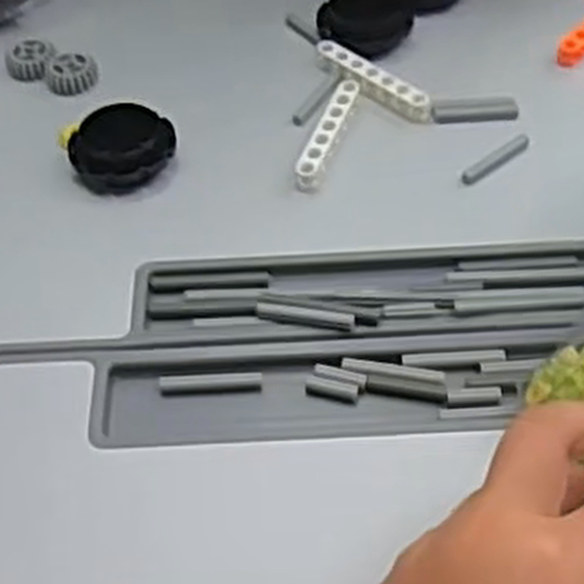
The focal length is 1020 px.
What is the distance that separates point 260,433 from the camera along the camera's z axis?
385 millimetres

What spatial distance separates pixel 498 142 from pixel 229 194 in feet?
0.416

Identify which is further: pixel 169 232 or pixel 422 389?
pixel 169 232

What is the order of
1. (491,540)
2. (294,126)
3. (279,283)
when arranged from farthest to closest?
1. (294,126)
2. (279,283)
3. (491,540)

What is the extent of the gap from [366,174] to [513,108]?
3.07 inches

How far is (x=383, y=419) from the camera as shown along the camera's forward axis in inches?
15.04

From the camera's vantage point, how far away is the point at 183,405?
1.269ft

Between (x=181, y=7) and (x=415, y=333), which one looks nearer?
(x=415, y=333)

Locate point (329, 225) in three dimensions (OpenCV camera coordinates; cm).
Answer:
(1.6, -2.9, 44.8)

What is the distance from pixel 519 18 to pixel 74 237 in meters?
0.254

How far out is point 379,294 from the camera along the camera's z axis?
0.413 metres

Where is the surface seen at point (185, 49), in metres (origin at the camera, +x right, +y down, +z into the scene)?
(-0.054, -0.123, 0.521)

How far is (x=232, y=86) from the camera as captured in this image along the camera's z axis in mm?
501

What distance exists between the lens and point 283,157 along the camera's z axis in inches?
18.42

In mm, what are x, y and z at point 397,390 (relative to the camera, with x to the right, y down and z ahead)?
(40, 37, 385)

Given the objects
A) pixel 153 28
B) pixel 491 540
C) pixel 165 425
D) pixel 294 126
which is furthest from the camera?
pixel 153 28

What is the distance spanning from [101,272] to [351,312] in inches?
4.20

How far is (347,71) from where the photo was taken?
1.624 ft

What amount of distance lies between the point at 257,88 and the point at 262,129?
0.032 metres

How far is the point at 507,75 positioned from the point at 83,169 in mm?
207

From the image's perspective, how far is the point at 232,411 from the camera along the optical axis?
1.268 feet

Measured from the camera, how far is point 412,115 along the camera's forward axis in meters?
0.482

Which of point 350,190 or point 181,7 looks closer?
point 350,190
